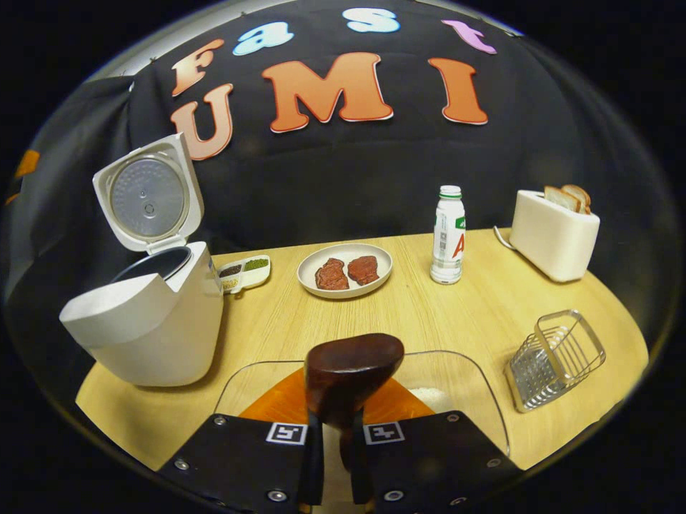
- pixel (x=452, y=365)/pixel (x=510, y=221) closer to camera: pixel (x=452, y=365)
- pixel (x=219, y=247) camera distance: 855 millimetres
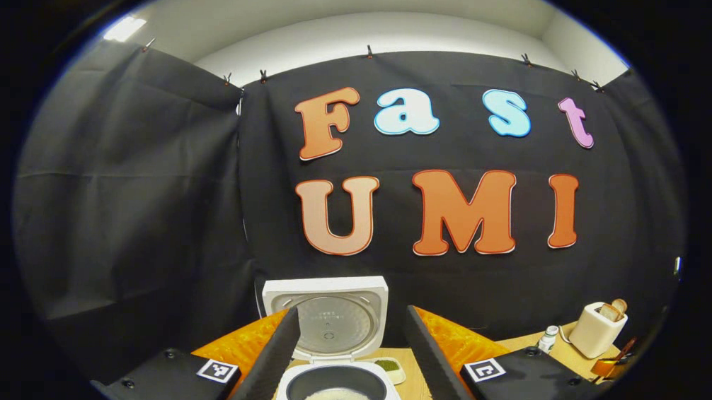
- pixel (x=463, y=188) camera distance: 679 millimetres
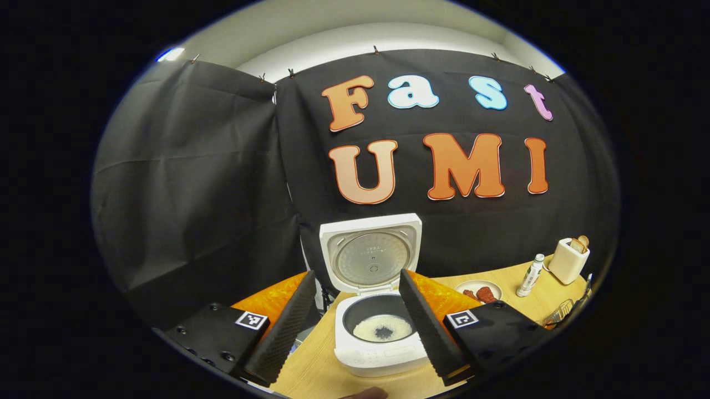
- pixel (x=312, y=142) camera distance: 920 millimetres
